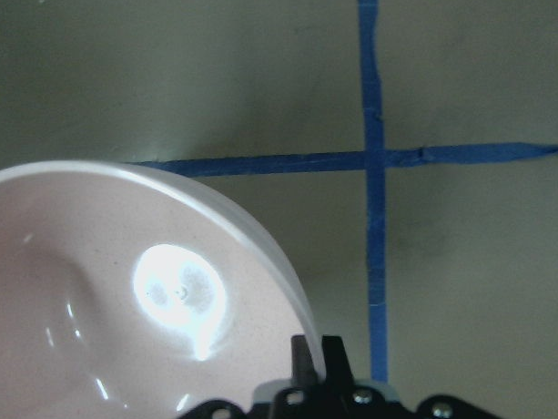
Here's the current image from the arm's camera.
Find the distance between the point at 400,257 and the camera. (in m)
0.230
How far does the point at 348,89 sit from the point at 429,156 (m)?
0.054
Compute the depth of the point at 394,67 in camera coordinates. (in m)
0.208
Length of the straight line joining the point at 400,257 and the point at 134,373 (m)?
0.149
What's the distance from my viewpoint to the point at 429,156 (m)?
0.214
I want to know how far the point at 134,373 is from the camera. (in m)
0.205
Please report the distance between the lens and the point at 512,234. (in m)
0.218
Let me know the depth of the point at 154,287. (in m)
0.207
